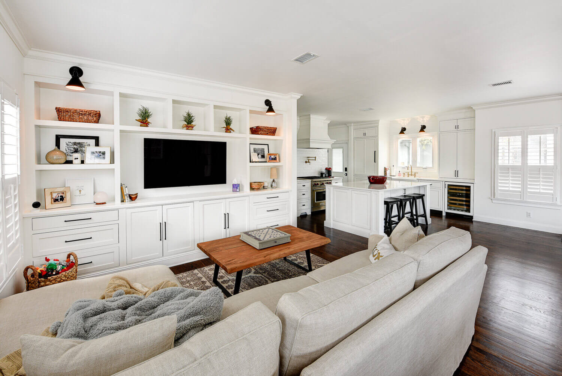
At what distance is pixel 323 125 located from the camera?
287 inches

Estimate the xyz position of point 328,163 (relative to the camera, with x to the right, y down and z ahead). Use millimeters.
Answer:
(1565, -804, 8930)

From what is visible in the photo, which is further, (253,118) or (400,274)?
(253,118)

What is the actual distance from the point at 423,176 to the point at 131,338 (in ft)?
26.2

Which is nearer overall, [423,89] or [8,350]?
[8,350]

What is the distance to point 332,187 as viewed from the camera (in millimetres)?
5496

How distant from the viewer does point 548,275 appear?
3.19 m

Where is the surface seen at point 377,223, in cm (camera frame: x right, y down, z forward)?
(163, 59, 460)

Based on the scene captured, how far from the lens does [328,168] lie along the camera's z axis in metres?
7.88

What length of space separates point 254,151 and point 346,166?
189 inches

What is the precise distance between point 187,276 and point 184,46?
2535mm

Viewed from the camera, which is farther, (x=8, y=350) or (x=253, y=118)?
(x=253, y=118)

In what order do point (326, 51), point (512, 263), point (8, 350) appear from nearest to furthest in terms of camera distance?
1. point (8, 350)
2. point (326, 51)
3. point (512, 263)

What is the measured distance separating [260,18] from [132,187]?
2.74 metres

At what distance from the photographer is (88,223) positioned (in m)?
3.03

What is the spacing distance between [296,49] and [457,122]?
5.44 m

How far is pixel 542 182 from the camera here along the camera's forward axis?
16.7ft

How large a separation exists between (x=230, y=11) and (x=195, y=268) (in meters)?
2.89

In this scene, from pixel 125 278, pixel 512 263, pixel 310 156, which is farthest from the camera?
pixel 310 156

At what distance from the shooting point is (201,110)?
4.19 metres

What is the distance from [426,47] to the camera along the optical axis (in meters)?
2.80

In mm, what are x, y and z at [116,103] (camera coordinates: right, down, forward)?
(-1971, -1016, 3264)

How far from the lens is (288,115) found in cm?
477
